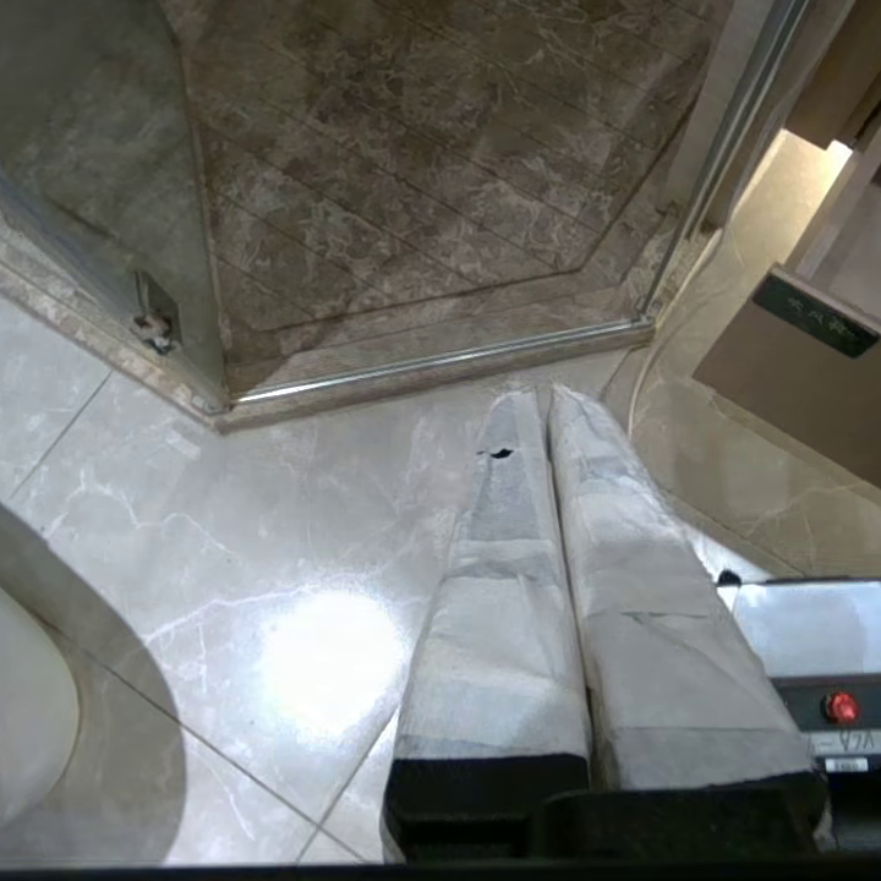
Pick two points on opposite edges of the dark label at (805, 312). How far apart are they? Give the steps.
Physical span ≈ 9.2 cm
Endpoints: (760, 286), (867, 349)
Span in the image = √((867 − 760)² + (349 − 286)²) = 124 px
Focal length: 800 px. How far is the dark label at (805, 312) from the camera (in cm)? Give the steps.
Distance from the camera = focal length × physical span / span in the image = 800 × 9.2 / 124 = 59.4 cm
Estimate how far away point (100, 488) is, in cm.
96.4
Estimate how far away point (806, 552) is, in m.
0.987
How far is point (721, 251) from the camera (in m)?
1.068
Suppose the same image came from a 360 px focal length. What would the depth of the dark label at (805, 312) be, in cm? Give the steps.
Distance from the camera = focal length × physical span / span in the image = 360 × 9.2 / 124 = 26.7 cm
